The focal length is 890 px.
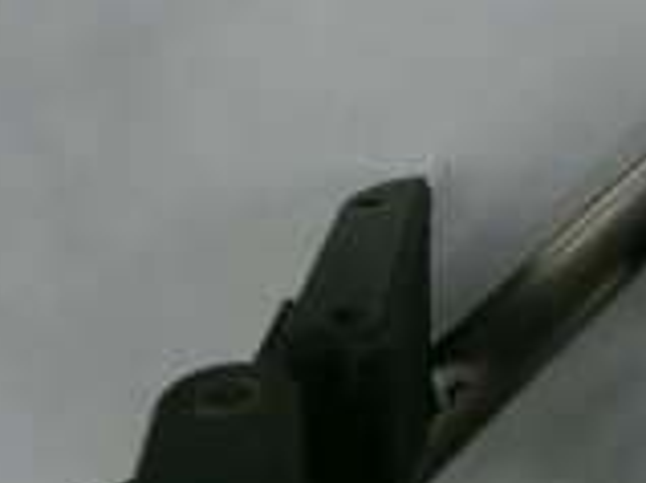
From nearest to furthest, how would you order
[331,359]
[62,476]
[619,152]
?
[331,359] → [619,152] → [62,476]

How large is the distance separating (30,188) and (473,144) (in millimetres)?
58

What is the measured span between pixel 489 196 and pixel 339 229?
2.7 centimetres

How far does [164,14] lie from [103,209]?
0.03m

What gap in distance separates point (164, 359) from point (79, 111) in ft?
0.11

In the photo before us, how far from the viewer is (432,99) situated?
10.7 cm

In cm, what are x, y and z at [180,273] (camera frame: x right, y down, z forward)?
(-1.7, 0.4, 12.0)

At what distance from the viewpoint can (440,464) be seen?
11.6 cm

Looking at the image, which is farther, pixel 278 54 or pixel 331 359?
pixel 278 54

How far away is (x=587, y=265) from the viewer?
105 millimetres

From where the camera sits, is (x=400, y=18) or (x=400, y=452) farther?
(x=400, y=18)

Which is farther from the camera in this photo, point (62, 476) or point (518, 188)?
point (62, 476)

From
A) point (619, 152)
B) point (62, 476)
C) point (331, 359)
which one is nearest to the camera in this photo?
point (331, 359)

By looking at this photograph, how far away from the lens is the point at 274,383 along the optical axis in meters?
0.07

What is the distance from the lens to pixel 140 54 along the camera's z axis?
11.5 cm

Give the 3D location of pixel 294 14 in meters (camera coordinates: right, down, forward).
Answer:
(-0.003, -0.028, 0.109)

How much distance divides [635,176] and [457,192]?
0.073ft

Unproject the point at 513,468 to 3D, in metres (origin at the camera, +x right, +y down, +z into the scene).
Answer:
(0.025, 0.030, 0.114)

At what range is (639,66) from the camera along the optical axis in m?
0.10

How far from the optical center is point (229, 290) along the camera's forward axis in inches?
4.68

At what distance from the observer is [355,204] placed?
3.83 inches

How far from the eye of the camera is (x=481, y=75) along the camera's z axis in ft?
0.34

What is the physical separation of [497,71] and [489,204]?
1.7 centimetres
